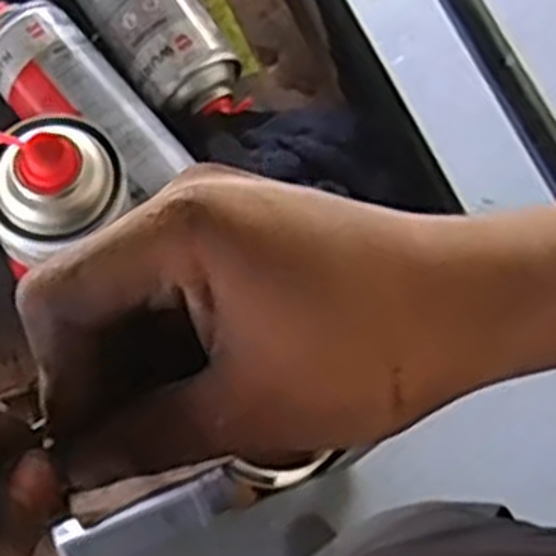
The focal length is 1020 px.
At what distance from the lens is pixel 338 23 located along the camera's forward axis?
68.0 centimetres

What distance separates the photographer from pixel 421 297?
10.69 inches

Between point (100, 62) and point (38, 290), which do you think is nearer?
point (38, 290)

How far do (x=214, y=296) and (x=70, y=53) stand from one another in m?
0.393

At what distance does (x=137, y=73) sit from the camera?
0.621 metres

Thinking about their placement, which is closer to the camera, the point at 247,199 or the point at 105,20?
the point at 247,199

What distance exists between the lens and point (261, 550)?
1266 millimetres

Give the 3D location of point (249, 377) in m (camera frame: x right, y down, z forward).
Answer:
(-0.008, 0.026, 0.268)

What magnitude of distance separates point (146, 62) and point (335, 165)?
5.25 inches

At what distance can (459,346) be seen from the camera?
0.278 metres

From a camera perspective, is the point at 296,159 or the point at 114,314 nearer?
the point at 114,314

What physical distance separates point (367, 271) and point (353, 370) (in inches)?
0.99

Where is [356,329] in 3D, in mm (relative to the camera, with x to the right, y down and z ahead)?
(20, 13, 265)

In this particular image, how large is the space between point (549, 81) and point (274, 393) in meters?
1.597

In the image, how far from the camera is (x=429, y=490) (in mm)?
1264

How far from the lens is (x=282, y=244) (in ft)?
0.867

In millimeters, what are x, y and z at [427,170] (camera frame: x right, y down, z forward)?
(91, -66, 633)

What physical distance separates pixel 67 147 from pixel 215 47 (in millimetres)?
219

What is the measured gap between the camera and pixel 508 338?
0.285 meters

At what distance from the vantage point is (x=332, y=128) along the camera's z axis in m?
0.643

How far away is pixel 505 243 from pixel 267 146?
359 millimetres
